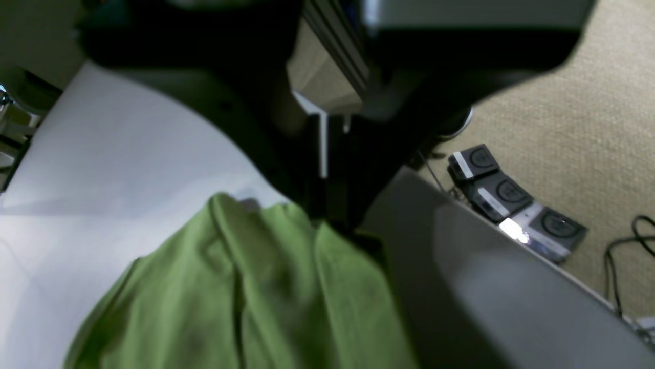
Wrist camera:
Pixel (56, 316) is how far from the camera? (Unit: inches) Round it. Digits only.
Answer: 10
whether pixel (263, 219) is farther from the viewer than pixel (477, 174)
Answer: nope
Pixel (92, 219) or pixel (95, 98), which one's closer?
Answer: pixel (92, 219)
How much distance separates the camera from pixel (599, 87)? (Unit: inches) Round it. Digits only.
Answer: 28
